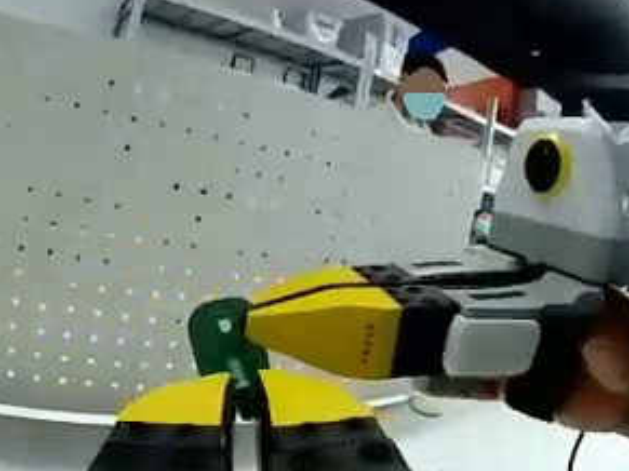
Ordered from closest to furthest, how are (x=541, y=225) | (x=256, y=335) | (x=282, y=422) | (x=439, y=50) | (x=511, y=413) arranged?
(x=282, y=422), (x=256, y=335), (x=541, y=225), (x=511, y=413), (x=439, y=50)

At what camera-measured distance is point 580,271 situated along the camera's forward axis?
0.159m

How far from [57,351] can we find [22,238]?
0.370 feet

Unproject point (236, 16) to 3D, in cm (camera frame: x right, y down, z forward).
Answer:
(-41.1, -120.8, 229.9)

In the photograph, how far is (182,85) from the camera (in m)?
0.373

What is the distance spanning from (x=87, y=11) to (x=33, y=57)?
8.619ft

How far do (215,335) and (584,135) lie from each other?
0.156 m

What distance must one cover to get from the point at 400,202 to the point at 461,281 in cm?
37.1

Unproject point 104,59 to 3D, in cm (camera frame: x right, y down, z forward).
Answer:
(-17.3, -14.4, 33.1)

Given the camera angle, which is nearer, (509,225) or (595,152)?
(595,152)

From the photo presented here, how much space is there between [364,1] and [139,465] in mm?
4071

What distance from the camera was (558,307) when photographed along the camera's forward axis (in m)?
0.142

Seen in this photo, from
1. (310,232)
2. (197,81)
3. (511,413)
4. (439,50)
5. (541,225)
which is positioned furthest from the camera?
(439,50)

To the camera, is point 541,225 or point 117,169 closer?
point 541,225

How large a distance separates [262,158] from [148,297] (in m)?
0.171

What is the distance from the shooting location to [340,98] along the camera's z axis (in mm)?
3396

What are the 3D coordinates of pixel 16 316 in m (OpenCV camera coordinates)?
(-0.258, 0.083, 0.340)

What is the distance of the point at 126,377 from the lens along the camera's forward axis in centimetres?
41.1

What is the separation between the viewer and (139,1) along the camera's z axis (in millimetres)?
1911

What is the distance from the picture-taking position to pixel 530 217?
18.5 centimetres

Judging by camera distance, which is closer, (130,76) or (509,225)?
(509,225)

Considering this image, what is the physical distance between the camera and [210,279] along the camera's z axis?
43.4cm

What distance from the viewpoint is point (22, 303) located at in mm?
342
